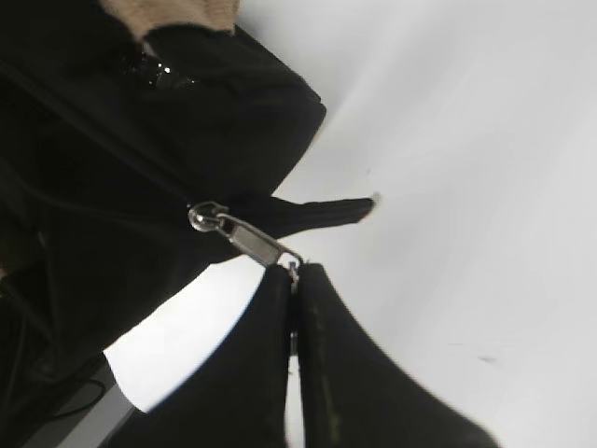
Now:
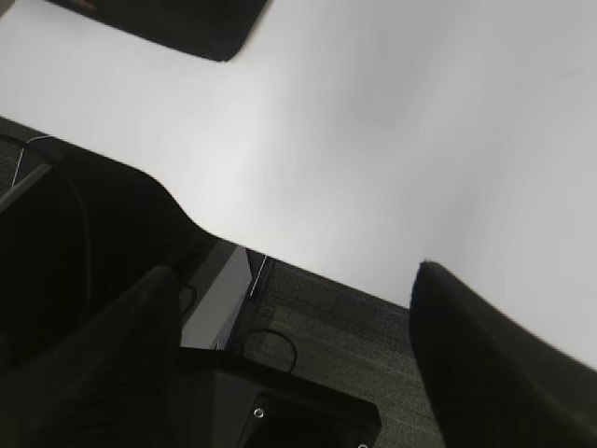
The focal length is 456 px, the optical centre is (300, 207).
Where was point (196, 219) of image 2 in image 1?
[127, 392]
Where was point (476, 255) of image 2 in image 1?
out of view
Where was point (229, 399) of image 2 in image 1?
out of view
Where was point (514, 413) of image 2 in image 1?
on the gripper
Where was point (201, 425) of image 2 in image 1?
out of view
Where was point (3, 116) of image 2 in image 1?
out of view
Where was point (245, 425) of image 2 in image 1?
out of view
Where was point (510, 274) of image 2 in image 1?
out of view
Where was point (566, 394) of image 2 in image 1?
on the gripper
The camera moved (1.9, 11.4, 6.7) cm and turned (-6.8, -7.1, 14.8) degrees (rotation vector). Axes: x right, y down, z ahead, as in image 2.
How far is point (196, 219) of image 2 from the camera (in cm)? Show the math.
In image 1: (127, 392)
Lens distortion: small
Corrected for the turn = (127, 392) rotated by (6.8, 7.1, -14.8) degrees = (236, 355)
Disparity in y = 355 - 219 = 136 px
Pixels from centre = 355 - 207 = 148 px
Depth = (focal length × move down - pixels from centre × move ahead) / disparity = (456 × 11.4 - 148 × 6.7) / 136 = (5198.4 - 991.6) / 136 = 4206.8 / 136 = 30.9 cm
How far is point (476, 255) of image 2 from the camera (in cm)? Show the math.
In image 1: out of view, so can't triangulate
Depth by eye ≈ 31.9 cm
